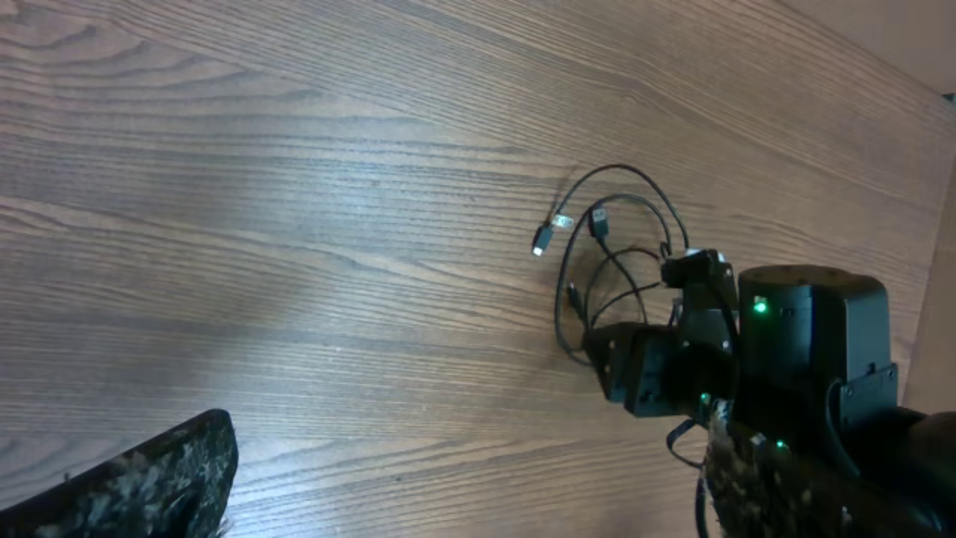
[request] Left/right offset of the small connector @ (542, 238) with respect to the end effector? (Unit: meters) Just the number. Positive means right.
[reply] 0.061
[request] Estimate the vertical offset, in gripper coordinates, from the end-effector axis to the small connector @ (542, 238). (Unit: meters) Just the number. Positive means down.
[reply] 0.109
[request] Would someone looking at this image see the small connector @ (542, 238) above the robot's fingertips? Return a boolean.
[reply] True
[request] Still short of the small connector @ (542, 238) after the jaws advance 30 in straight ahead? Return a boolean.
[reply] False
